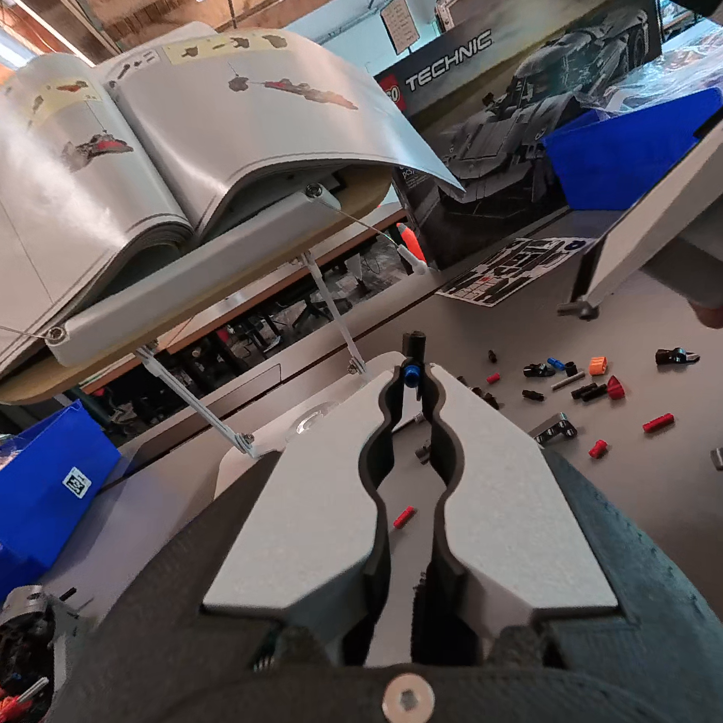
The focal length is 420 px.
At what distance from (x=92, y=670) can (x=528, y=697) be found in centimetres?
5.7

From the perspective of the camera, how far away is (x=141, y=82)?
1.205 ft

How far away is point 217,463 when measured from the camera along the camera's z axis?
1.537ft

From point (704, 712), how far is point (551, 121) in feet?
2.301

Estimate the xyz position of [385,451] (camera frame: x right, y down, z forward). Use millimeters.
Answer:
(7, 23, 102)

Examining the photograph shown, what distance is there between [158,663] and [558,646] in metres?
0.055

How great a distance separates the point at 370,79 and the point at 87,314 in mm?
349

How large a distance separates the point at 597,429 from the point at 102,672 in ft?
0.781

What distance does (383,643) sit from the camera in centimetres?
17.9

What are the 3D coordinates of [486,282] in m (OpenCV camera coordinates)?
(0.160, -0.094, 0.523)

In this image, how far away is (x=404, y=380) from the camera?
133 mm

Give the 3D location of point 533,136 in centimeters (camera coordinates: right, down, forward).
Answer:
(24.6, -30.8, 60.1)

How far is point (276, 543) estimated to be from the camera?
0.072 meters

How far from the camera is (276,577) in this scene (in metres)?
0.066

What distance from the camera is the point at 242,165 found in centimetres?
29.7

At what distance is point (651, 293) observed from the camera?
310mm

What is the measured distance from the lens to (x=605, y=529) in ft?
0.220
